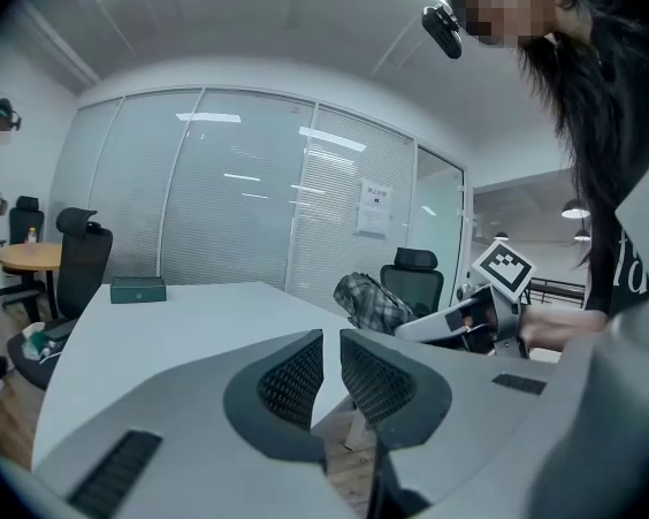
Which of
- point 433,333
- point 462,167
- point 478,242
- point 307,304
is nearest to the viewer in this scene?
point 433,333

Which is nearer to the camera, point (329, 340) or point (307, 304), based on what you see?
point (329, 340)

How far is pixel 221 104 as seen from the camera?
1.04 meters

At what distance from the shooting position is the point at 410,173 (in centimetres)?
151.5

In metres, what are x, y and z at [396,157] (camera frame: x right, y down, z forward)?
(0.709, -1.002, 1.462)

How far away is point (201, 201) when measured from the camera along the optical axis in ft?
3.73

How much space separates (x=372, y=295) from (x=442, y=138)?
8.017 ft

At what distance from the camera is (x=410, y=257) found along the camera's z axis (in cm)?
120.3

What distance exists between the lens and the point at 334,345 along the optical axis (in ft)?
1.86

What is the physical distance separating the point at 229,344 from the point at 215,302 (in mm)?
344

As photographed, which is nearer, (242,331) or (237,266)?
(242,331)

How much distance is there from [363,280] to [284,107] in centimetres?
168.3

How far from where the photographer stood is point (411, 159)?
1.50m

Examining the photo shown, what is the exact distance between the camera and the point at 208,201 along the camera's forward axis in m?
1.15

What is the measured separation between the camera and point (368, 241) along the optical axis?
4.888 feet

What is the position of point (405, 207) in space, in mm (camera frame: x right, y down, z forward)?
(789, -497, 1543)

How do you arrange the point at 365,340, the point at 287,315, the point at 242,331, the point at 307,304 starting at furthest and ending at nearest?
the point at 307,304 → the point at 287,315 → the point at 242,331 → the point at 365,340

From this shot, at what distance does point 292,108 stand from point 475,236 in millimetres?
2735

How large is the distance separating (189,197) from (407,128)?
2.19 m

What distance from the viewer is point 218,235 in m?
1.20

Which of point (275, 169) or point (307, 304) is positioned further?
point (275, 169)

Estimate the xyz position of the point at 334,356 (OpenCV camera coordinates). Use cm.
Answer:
(2.9, 30.2, 50.8)

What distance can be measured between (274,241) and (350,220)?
0.65 m
